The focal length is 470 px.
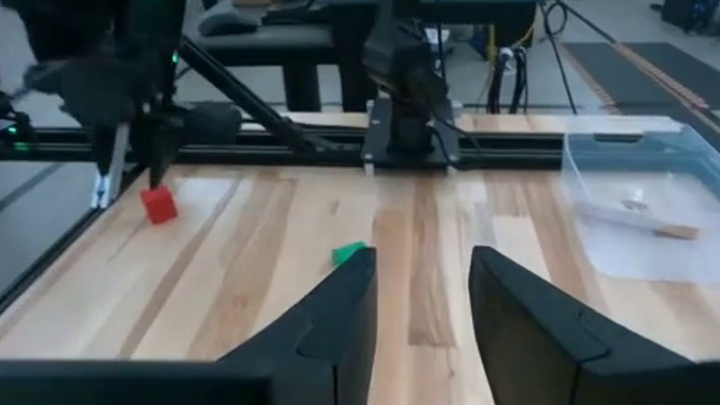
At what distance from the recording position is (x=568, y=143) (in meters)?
0.526

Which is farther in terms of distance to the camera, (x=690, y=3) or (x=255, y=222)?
(x=690, y=3)

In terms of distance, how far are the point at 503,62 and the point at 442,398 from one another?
1.176 meters

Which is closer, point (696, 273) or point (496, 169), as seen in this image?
point (696, 273)

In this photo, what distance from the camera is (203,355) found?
0.382 meters

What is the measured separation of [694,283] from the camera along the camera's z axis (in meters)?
0.417

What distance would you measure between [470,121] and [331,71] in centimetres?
46.4

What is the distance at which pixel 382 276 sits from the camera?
17.73 inches

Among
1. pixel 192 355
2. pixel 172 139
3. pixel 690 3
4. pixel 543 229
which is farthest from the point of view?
pixel 690 3

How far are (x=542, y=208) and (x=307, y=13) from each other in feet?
2.476

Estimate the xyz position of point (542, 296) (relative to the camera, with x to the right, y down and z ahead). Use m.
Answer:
(0.031, 0.016, 0.077)

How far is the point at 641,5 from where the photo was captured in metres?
5.189

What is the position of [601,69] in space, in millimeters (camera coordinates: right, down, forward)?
(1962, -1078, 3622)

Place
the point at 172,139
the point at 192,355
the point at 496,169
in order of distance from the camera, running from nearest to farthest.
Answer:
the point at 192,355 → the point at 172,139 → the point at 496,169

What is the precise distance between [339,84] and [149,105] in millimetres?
709

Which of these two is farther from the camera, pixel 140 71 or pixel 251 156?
pixel 251 156

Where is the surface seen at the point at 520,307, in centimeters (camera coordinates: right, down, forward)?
(2.6, 1.7, 7.3)

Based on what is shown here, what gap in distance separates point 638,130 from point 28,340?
0.730 meters

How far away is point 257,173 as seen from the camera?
628 millimetres

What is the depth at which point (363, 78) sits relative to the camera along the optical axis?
1004 mm

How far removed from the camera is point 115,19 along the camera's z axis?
0.390 m

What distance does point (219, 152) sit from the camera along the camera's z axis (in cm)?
64.9

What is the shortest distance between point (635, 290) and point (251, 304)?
35.2 centimetres
